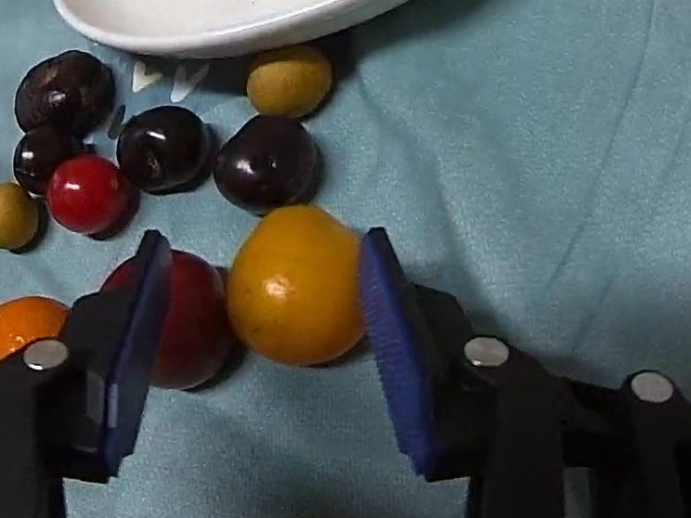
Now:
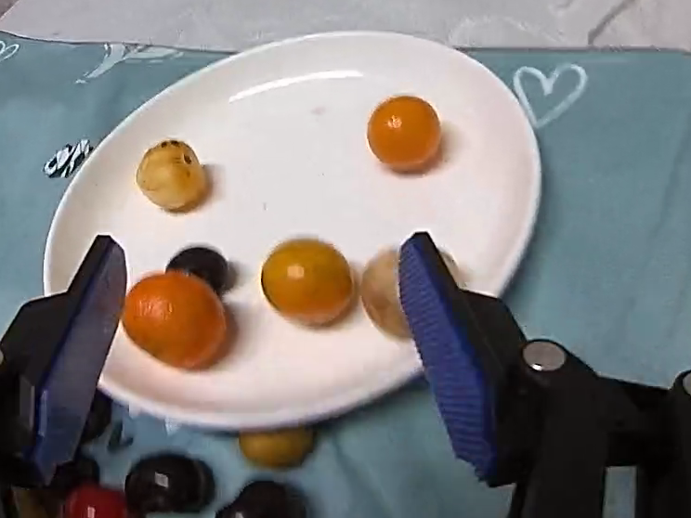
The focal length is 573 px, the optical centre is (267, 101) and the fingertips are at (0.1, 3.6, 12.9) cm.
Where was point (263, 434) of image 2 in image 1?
[272, 68]
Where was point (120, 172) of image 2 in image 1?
out of view
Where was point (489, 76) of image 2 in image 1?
out of view
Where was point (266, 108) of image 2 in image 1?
out of view
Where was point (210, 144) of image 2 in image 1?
out of view
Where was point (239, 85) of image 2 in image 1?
out of view
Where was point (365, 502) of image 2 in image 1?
[393, 141]
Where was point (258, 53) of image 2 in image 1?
out of view
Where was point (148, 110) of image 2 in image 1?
out of view
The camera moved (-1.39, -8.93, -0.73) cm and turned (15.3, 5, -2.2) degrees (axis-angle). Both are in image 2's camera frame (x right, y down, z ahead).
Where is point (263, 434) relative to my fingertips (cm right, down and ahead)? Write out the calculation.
Match in image 1: (272, 68)
Lens distortion: too large to triangulate
Depth ~ 19.0 cm
Right of the camera ~ -0.2 cm
Down from the camera ~ 12.6 cm
Offset = (right, down, depth) - fingertips = (-0.2, 12.6, 19.0) - (0.1, 3.6, 12.9) = (-0.3, 9.0, 6.1) cm
Between the fingers? no
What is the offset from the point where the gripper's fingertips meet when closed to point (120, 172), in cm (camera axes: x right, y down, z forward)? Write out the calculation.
Match in image 1: out of view, so can't triangulate
Depth ~ 34.6 cm
Right of the camera ~ -9.2 cm
Down from the camera ~ 4.4 cm
Offset = (right, down, depth) - fingertips = (-9.2, 4.4, 34.6) - (0.1, 3.6, 12.9) = (-9.3, 0.8, 21.7) cm
Between the fingers? no
